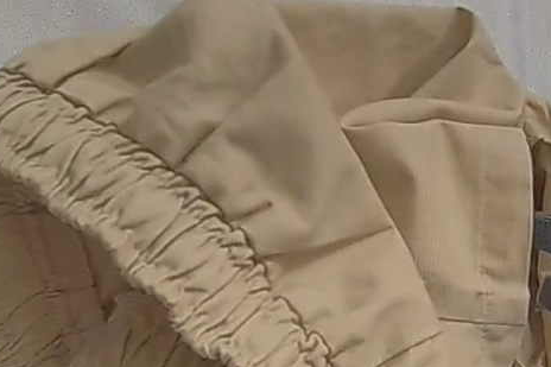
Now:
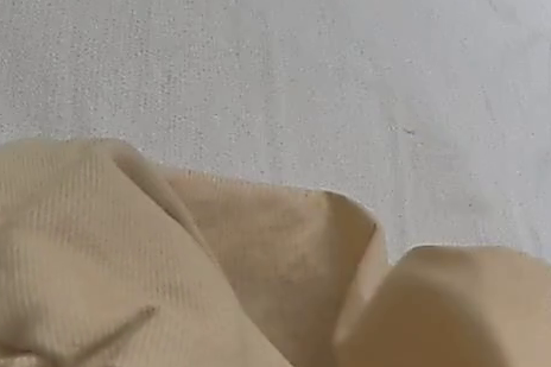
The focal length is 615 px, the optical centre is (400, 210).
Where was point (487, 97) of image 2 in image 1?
out of view
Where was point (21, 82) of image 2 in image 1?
out of view
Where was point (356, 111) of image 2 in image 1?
out of view
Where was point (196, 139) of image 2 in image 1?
out of view
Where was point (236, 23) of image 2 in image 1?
out of view
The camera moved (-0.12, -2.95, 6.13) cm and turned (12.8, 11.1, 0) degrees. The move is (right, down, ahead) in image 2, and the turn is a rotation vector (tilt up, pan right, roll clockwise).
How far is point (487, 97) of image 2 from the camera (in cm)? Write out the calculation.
In image 1: out of view, so can't triangulate
Depth ~ 61.2 cm
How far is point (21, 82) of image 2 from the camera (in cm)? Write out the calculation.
In image 1: out of view, so can't triangulate
Depth ~ 19.9 cm
